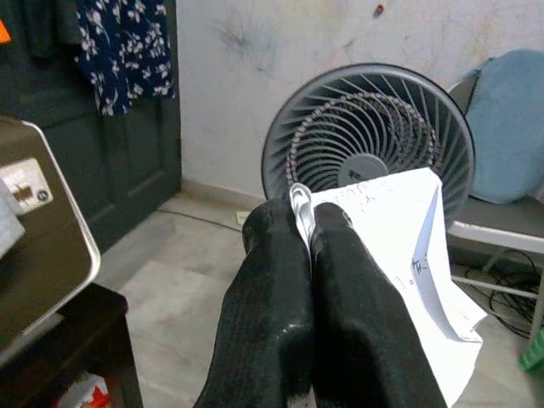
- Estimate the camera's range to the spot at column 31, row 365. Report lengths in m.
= 0.422
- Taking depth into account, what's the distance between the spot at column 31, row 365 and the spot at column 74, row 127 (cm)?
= 72.2
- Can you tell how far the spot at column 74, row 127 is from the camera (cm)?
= 96.1
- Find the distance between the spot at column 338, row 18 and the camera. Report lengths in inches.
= 44.6
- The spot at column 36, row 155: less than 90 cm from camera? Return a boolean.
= True
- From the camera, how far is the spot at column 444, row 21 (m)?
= 1.052
